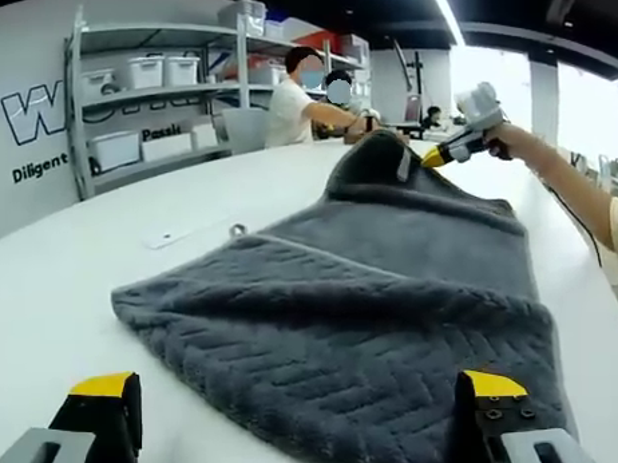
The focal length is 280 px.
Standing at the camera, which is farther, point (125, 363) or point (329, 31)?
point (329, 31)

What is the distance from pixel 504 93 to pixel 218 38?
515.8 cm

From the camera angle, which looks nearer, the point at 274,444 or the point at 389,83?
the point at 274,444

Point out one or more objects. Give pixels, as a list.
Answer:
- white table (22, 320)

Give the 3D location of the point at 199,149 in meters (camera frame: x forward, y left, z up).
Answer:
(2.258, 0.932, 0.726)

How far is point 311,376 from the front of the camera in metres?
0.141

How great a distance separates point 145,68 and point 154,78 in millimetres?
115

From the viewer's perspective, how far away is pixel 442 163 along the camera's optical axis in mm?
454

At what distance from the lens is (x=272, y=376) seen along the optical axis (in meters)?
0.141

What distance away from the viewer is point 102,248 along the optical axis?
341mm

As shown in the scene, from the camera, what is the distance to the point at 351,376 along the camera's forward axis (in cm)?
14.1

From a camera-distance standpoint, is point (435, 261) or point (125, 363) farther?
point (435, 261)

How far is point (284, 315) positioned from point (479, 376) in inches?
5.21

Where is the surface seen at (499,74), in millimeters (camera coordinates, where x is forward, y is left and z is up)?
(4016, -3792, 3174)

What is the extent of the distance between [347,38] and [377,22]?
679 mm

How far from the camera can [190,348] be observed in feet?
0.513

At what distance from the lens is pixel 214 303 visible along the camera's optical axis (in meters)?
0.193

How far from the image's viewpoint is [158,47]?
2057 mm
